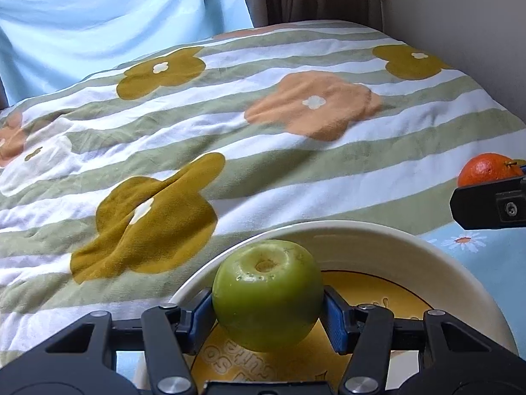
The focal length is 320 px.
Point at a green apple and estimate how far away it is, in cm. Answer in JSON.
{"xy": [268, 295], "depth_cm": 11.9}
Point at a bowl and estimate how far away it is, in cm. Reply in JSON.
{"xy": [422, 259], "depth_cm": 16.6}
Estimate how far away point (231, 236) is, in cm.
44.5
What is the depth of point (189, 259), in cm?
42.5
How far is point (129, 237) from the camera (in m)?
0.45
